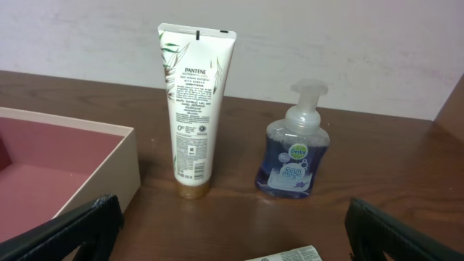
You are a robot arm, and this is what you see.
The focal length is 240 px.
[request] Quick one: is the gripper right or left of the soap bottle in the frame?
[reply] left
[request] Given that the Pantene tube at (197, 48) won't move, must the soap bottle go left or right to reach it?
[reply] left
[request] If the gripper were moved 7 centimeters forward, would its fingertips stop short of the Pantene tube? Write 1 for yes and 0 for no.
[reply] 1
